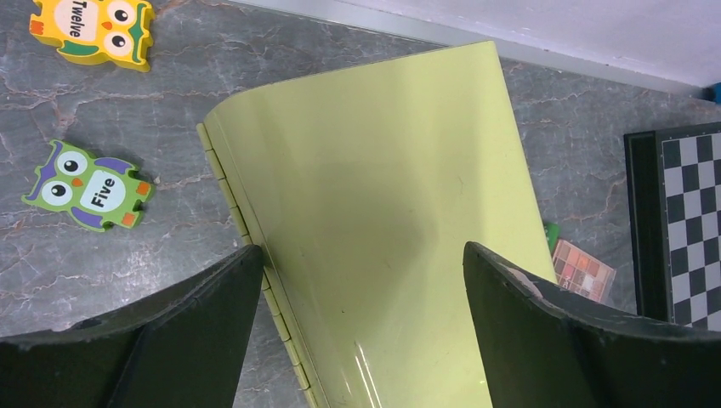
**Output the position of the eyeshadow palette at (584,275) minus the position of the fingertips, along camera axes x right, y down, z forward, in inches.**
(10.9, 2.8, 12.2)

**Locate the white label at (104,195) relative to the gripper fingertips. Express the answer as x, y, z in inches on the camera axes x right, y down, z forward.**
(-7.4, -1.0, 4.5)

